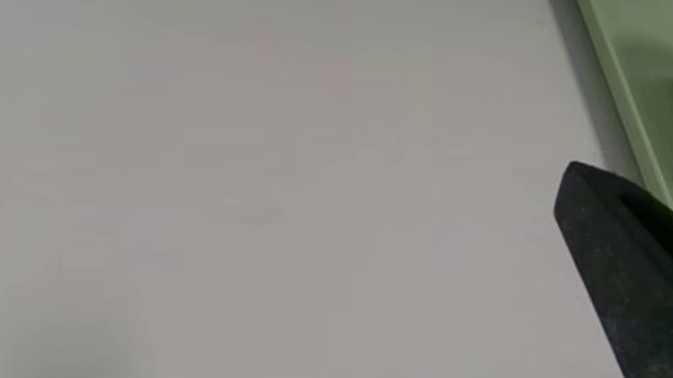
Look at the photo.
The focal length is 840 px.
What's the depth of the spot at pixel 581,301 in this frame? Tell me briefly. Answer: 12 in from the camera.
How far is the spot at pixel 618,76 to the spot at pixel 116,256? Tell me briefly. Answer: Somewhere around 8 in.
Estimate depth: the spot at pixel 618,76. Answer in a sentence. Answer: That's 14 in.
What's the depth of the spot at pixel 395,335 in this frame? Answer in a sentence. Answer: I'd say 11 in.
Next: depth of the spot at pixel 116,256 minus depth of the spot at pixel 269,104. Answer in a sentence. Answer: My estimate is -2 in.
